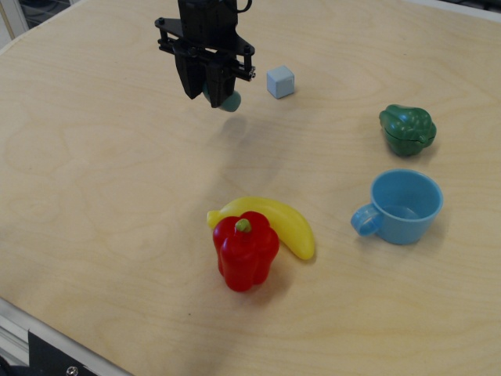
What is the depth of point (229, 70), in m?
0.416
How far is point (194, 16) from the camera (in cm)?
38.7
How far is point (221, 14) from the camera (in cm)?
40.1
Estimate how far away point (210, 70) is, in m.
0.415
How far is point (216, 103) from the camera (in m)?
0.444
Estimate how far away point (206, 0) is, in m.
0.370
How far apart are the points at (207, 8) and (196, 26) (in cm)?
2.0
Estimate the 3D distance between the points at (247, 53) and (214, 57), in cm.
4.2
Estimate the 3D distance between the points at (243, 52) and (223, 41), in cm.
2.5
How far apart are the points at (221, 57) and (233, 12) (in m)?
0.042
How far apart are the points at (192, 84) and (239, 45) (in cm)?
7.2
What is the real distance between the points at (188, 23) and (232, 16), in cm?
4.2
